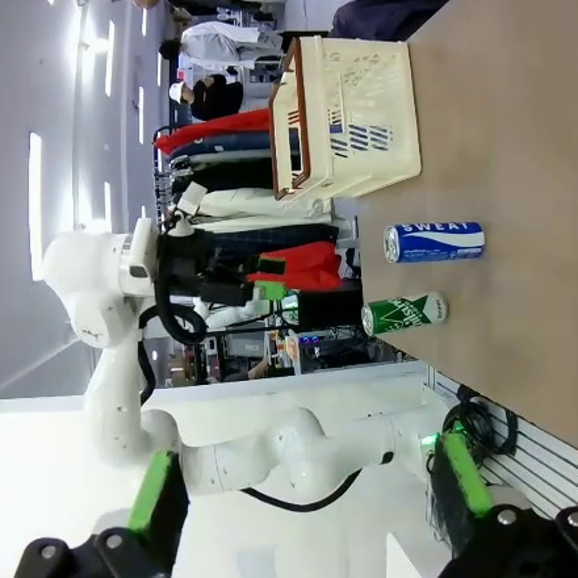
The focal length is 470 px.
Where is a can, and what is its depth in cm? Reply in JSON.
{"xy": [414, 243], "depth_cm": 60.1}
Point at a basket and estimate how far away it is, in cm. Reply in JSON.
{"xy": [343, 92], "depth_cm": 73.6}
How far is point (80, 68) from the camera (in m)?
3.812
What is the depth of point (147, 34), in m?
5.903
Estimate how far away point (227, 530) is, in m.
1.971
